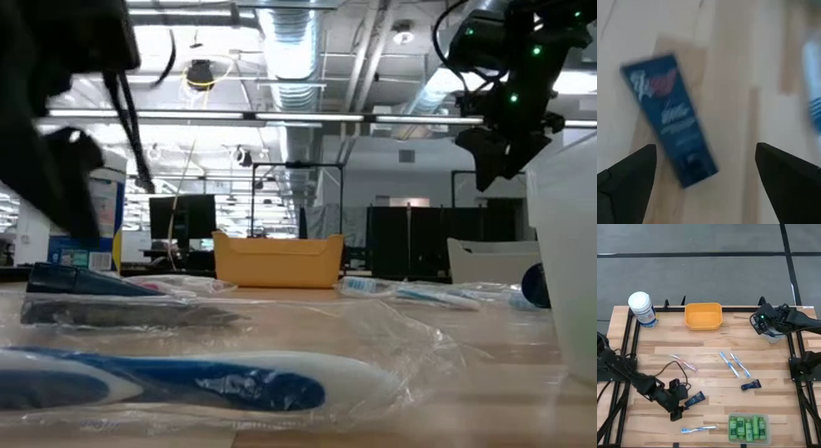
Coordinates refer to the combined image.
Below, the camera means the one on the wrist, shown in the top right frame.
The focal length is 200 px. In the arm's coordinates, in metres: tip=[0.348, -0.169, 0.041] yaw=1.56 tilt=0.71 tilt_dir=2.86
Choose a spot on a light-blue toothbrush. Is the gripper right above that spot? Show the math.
Light-blue toothbrush: pixel (817, 115)
Where the gripper would land: (693, 157)
Gap right in the image ≈ 0.133 m
Gap up in the image ≈ 0.046 m
Image right, in the arm's axes = (cos(yaw), sin(yaw)) = (cos(1.56), sin(1.56)) = (0.011, 1.000)
Image up, in the arm's axes = (-sin(yaw), cos(yaw)) = (-1.000, 0.011)
Move = gap right * image right + gap up * image up = 0.133 * (0.011, 1.000) + 0.046 * (-1.000, 0.011) = (-0.045, 0.134) m
Target = tip + move = (0.348, -0.169) + (-0.045, 0.134) = (0.303, -0.035) m
Distance to move = sqrt((-0.045)^2 + 0.134^2) = 0.141 m
Lined up (within 0.02 m)? 0.141 >= 0.02, so no
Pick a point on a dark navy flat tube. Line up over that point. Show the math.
Dark navy flat tube: pixel (670, 119)
Where the gripper would land: (693, 157)
Gap right in the image ≈ -0.017 m
Gap up in the image ≈ 0.027 m
Image right, in the arm's axes = (cos(yaw), sin(yaw)) = (cos(1.56), sin(1.56)) = (0.011, 1.000)
Image up, in the arm's axes = (-sin(yaw), cos(yaw)) = (-1.000, 0.011)
Move = gap right * image right + gap up * image up = -0.017 * (0.011, 1.000) + 0.027 * (-1.000, 0.011) = (-0.027, -0.017) m
Target = tip + move = (0.348, -0.169) + (-0.027, -0.017) = (0.321, -0.186) m
Distance to move = sqrt((-0.027)^2 + (-0.017)^2) = 0.032 m
Lined up already (within 0.02 m)? 0.032 >= 0.02, so no
